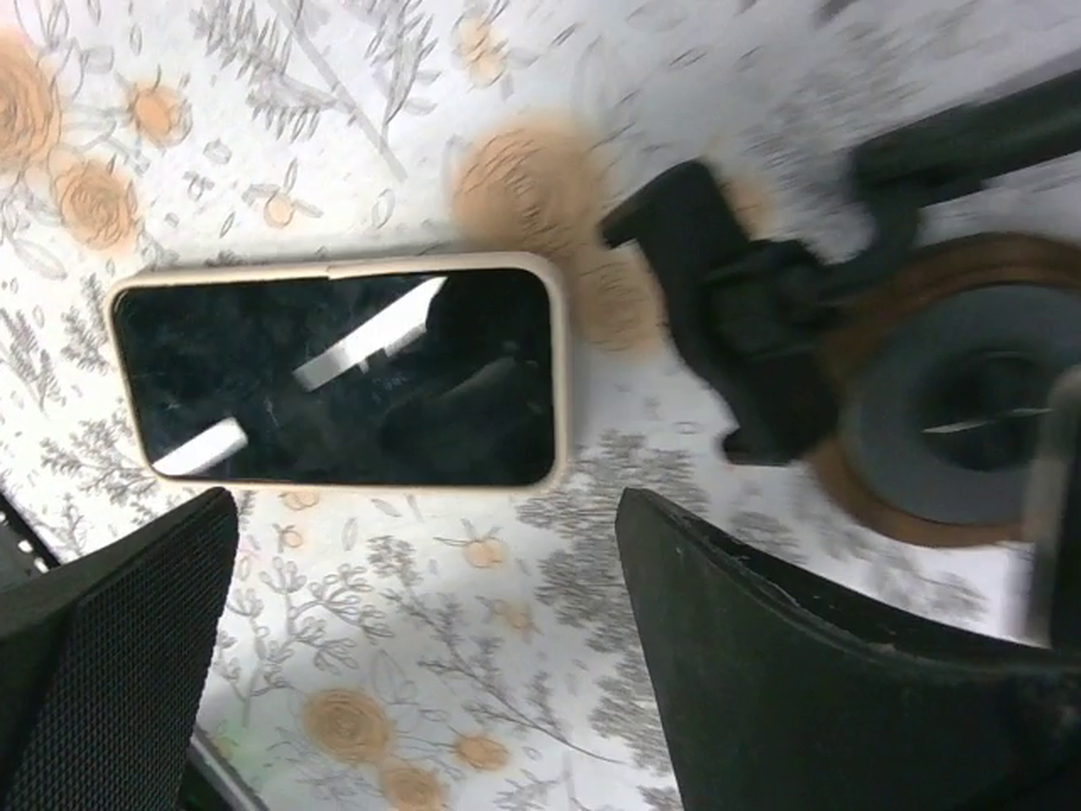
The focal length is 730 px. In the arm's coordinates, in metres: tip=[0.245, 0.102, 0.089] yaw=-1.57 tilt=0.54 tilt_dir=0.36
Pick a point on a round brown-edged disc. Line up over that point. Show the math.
Round brown-edged disc: at (955, 266)
Where the gripper would land: (486, 379)
Gap right in the picture ≈ 0.126 m
Gap up in the picture ≈ 0.037 m
Picture right, in the arm's axes = (cos(yaw), sin(yaw)) = (cos(-1.57), sin(-1.57)) = (0.001, -1.000)
Picture up, in the arm's axes = (-sin(yaw), cos(yaw)) = (1.000, 0.001)
Move = gap right · picture right + gap up · picture up = 0.126 · (0.001, -1.000) + 0.037 · (1.000, 0.001) = (0.037, -0.126) m
New position = tip + move = (0.245, 0.102) + (0.037, -0.126) = (0.282, -0.024) m
Distance to move = √(0.037² + (-0.126)²) = 0.131 m
Already lined up (within 0.02 m)? 0.131 ≥ 0.02, so no
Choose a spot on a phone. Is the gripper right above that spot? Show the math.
Phone: at (363, 375)
Where the gripper would land: (486, 379)
Gap right in the picture ≈ -0.038 m
Gap up in the picture ≈ -0.001 m
Picture right, in the arm's axes = (cos(yaw), sin(yaw)) = (cos(-1.57), sin(-1.57)) = (0.001, -1.000)
Picture up, in the arm's axes = (-sin(yaw), cos(yaw)) = (1.000, 0.001)
Move = gap right · picture right + gap up · picture up = -0.038 · (0.001, -1.000) + (-0.001) · (1.000, 0.001) = (-0.001, 0.038) m
New position = tip + move = (0.245, 0.102) + (-0.001, 0.038) = (0.244, 0.140) m
Distance to move = √((-0.001)² + 0.038²) = 0.038 m
Lined up (within 0.02 m)? 0.038 ≥ 0.02, so no
